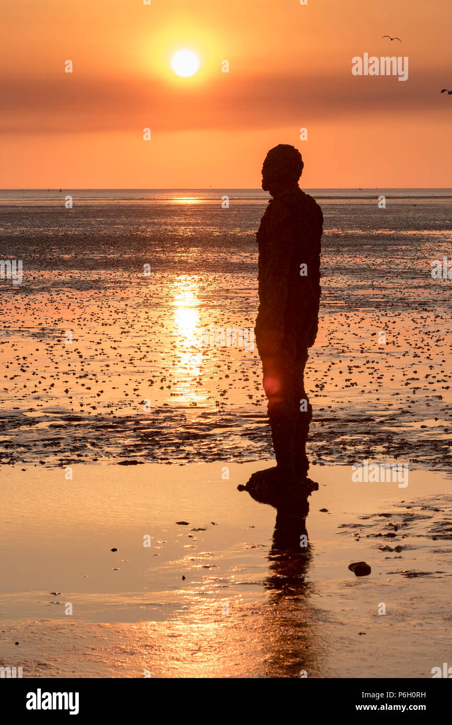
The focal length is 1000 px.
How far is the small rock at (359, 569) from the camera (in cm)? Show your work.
Opposite edges: (347, 567), (371, 567)
True size ≈ 30.7 cm
Size in pixels = 371 − 347 = 24 px
Distance from the camera = focal length × true size / size in pixels = 1000 × 30.7 / 24 = 1279.2 cm
